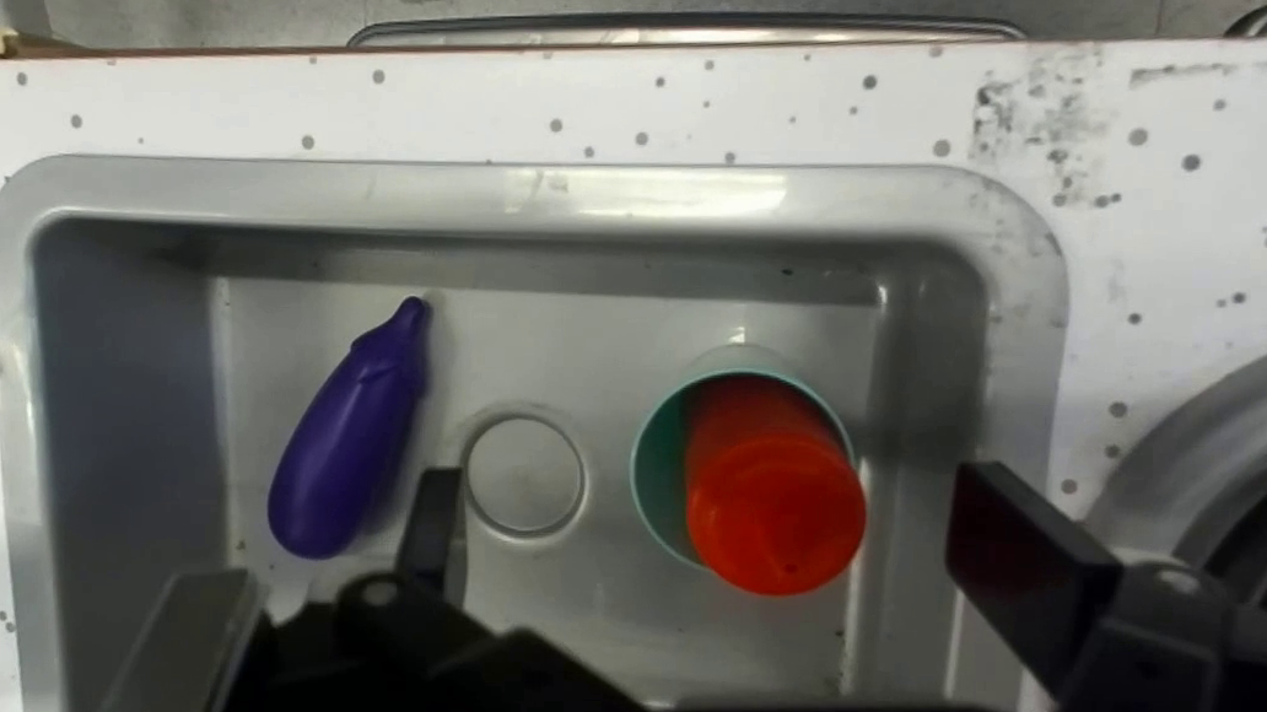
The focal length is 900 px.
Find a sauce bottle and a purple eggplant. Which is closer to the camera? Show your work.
Sauce bottle: at (776, 512), depth ≈ 15.4 cm
Purple eggplant: at (354, 433), depth ≈ 27.8 cm
Compare the depths: 15.4 < 27.8
Closer: sauce bottle
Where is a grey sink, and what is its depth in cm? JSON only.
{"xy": [515, 194], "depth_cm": 19.5}
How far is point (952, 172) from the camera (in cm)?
16.8
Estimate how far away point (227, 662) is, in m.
0.095
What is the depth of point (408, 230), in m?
0.204
